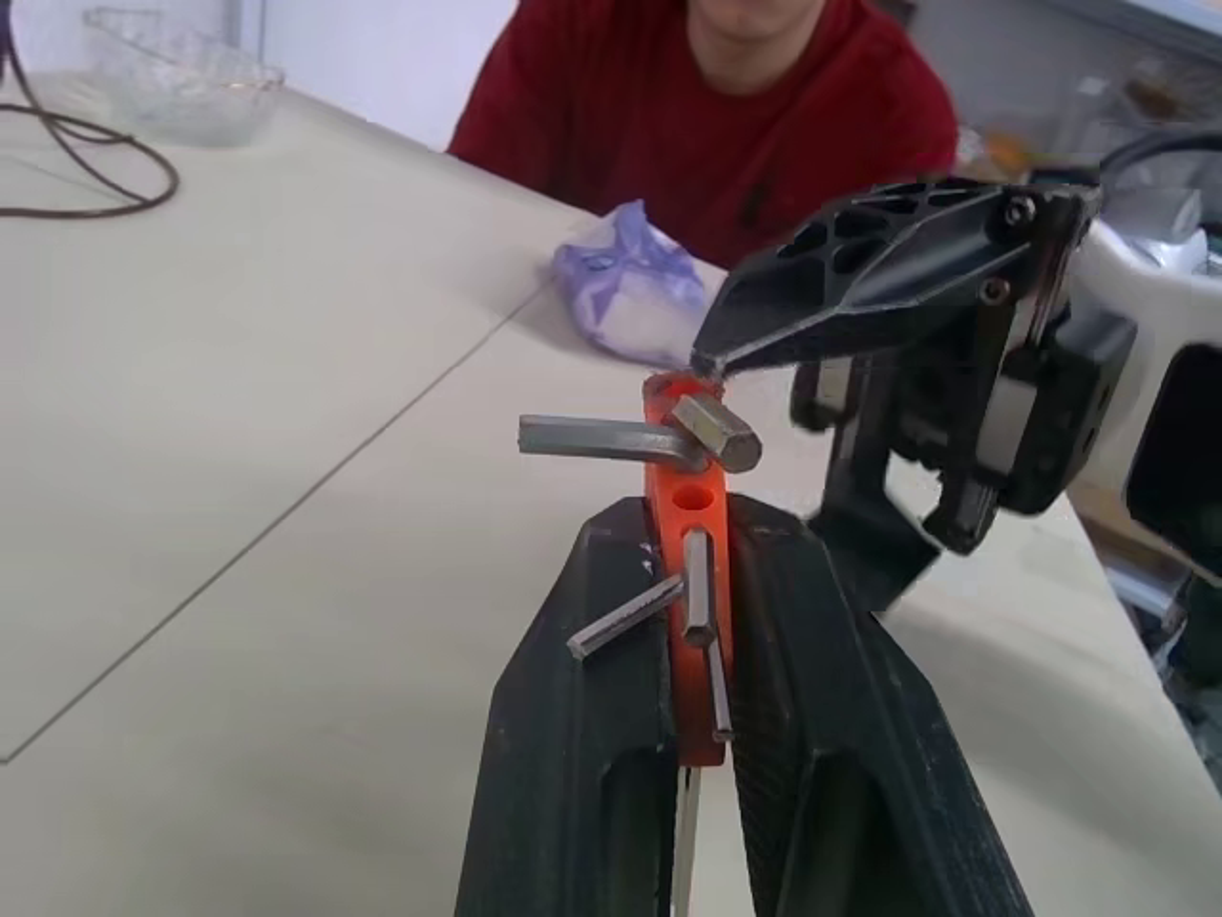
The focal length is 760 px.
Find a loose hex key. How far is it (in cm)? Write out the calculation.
Location: (621, 440)
Edges: (518, 431), (704, 450)
Size in pixels = sqrt((704 - 518)^2 + (450 - 431)^2) = 187 px
Physical size ≈ 2.1 cm
Depth = focal length * physical size / size in pixels = 760 * 2.1 / 187 = 8.5 cm
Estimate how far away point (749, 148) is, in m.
0.713
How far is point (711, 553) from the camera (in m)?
0.078
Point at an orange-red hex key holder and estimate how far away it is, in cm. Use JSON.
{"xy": [686, 518], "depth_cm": 8.2}
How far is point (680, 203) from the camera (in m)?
0.752
